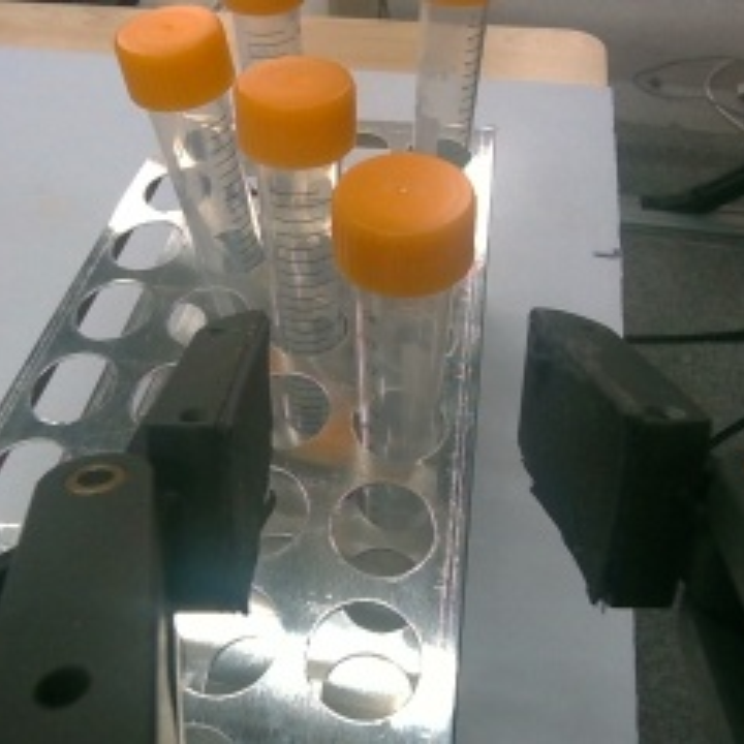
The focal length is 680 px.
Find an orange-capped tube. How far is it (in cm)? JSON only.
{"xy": [299, 88], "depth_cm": 11.3}
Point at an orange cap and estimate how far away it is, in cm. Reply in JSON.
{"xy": [175, 54], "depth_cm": 12.3}
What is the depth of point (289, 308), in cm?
14.5
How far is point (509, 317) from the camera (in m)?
0.253
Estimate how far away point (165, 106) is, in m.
0.130
